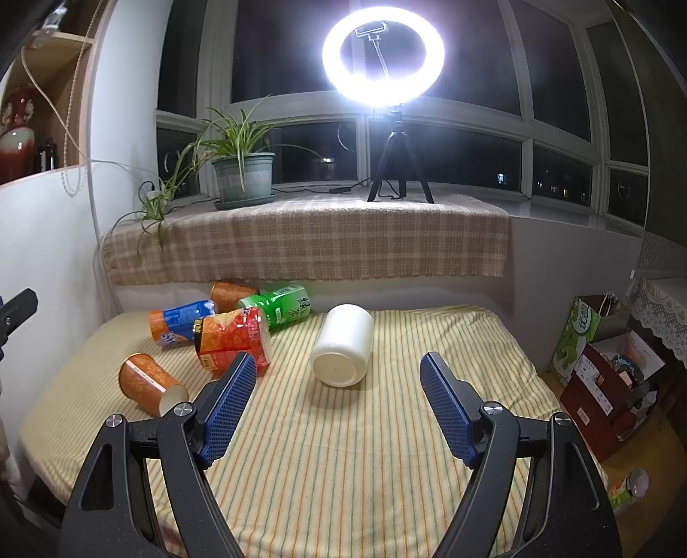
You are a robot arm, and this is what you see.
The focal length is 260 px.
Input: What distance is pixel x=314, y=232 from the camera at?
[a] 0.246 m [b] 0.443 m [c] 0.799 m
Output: b
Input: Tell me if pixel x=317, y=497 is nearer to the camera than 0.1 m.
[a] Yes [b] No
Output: b
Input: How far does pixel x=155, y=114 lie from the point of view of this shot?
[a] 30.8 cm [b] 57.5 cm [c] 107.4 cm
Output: b
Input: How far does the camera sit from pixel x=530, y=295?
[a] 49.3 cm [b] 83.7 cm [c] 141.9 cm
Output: a
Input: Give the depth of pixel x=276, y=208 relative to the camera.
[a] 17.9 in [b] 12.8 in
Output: a
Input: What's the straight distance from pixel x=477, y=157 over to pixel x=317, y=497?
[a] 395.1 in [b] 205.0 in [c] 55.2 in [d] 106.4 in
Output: c
